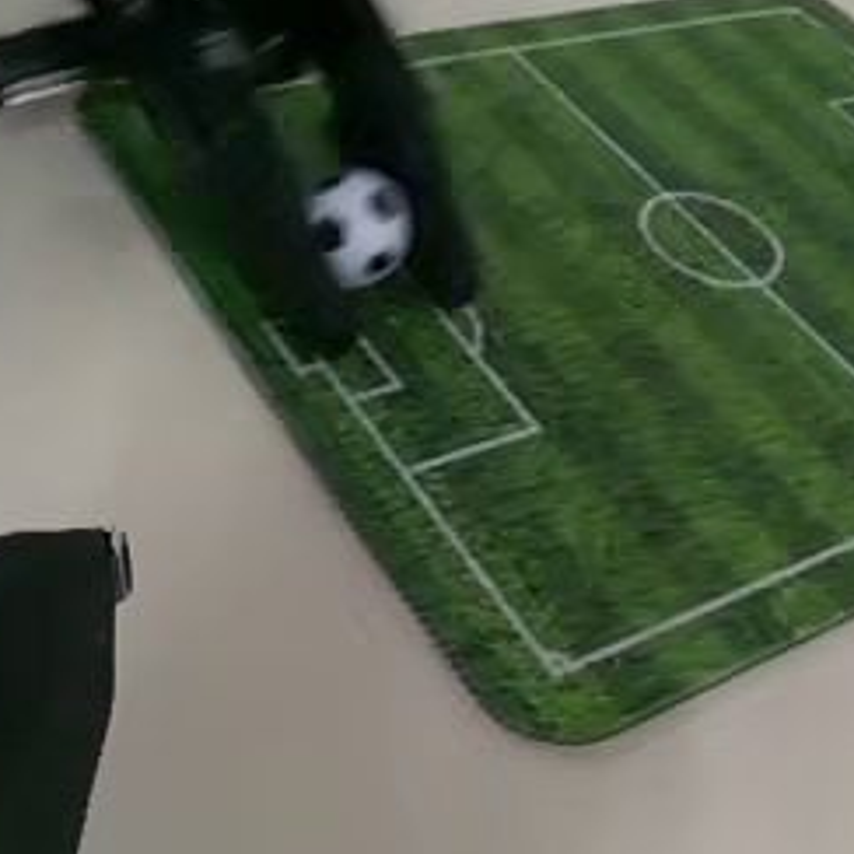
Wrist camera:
The estimated width of the soccer ball is two centimetres.
